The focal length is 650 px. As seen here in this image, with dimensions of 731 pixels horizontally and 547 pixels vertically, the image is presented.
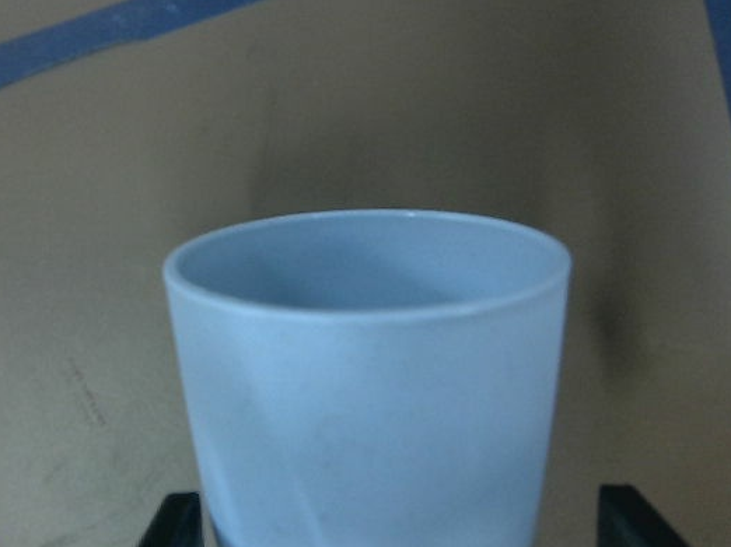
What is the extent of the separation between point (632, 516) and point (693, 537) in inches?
3.80

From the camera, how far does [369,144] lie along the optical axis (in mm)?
170

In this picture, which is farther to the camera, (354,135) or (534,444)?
(354,135)

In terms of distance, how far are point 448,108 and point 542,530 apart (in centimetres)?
12.8

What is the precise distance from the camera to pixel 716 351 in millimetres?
194

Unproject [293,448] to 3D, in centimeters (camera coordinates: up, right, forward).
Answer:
(-3.3, -1.4, 12.2)

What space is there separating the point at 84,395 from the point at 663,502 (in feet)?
0.566

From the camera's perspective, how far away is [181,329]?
0.143m

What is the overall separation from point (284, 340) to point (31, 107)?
0.094m

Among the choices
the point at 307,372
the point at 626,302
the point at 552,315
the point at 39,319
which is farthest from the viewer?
the point at 626,302

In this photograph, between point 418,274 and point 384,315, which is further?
point 418,274

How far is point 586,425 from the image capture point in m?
0.193

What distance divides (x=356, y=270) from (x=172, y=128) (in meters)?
0.058

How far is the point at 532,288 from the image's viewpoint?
13.6 cm

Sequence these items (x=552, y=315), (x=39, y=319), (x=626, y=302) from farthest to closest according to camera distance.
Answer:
1. (x=626, y=302)
2. (x=39, y=319)
3. (x=552, y=315)

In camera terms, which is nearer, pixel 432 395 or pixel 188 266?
pixel 432 395

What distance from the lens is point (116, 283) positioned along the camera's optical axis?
0.167 metres

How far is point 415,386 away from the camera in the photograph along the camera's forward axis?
12.0cm

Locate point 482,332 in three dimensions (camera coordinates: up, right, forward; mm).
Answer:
(-11, 23, 126)

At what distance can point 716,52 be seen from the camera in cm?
17.7

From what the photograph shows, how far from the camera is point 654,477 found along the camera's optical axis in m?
0.200

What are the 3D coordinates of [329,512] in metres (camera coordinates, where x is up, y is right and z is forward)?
(-0.046, -0.007, 0.125)
